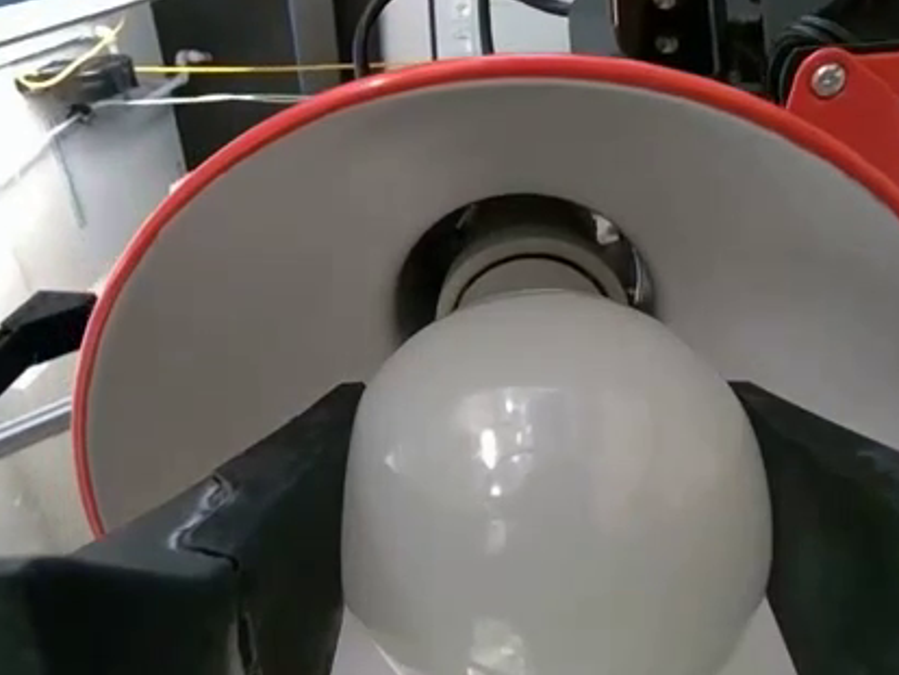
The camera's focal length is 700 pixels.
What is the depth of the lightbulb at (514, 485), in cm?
8.7
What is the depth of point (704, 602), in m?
0.081
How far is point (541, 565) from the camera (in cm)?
8.0
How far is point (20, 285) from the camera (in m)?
2.362
